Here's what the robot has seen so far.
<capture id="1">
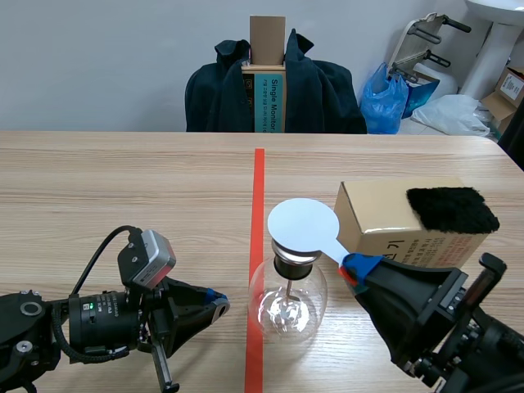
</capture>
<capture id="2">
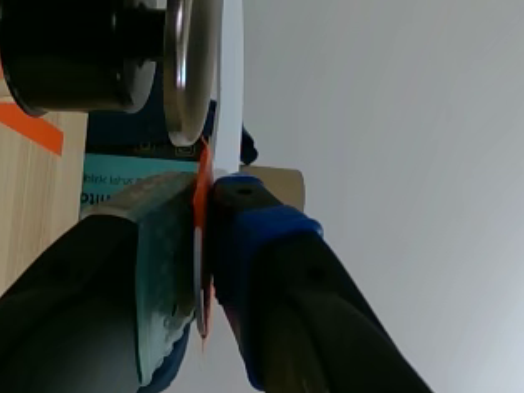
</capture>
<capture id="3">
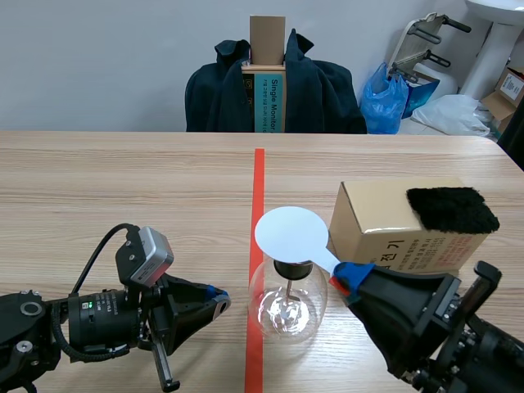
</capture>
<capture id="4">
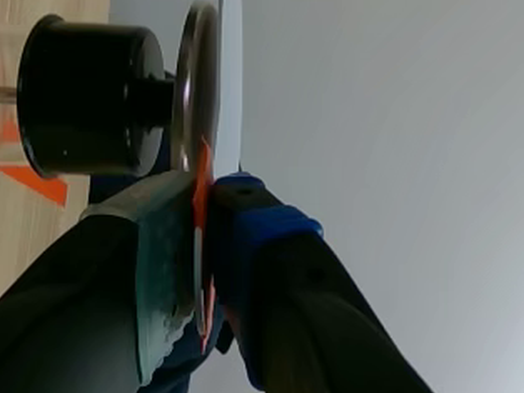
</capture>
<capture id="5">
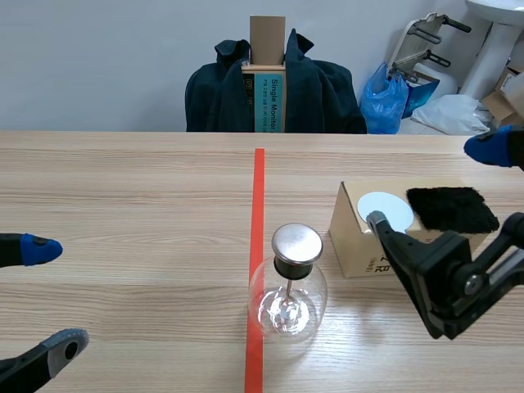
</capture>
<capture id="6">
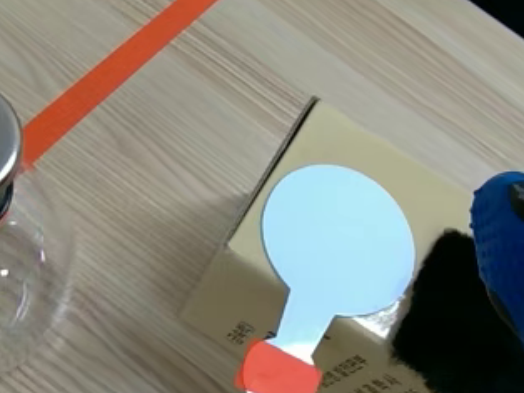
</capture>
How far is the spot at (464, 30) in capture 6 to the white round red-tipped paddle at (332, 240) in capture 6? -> Roughly 13.2in
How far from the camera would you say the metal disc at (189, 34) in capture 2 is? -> Roughly 5.4in
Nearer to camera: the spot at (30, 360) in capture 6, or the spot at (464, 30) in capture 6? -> The spot at (30, 360) in capture 6
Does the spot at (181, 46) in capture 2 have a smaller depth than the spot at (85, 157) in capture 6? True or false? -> True
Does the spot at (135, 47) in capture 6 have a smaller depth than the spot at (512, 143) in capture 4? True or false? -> True
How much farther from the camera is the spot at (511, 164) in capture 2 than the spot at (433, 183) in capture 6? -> 32.2in
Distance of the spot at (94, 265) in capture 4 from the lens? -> Roughly 3.5in
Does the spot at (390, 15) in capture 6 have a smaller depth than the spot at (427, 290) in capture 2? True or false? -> True
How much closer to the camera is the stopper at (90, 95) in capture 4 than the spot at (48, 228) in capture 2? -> 15.0in
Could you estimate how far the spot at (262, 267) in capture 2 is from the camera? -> Roughly 3.9in
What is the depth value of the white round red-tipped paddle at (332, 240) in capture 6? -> Roughly 11.2in
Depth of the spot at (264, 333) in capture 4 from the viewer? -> Roughly 4.0in
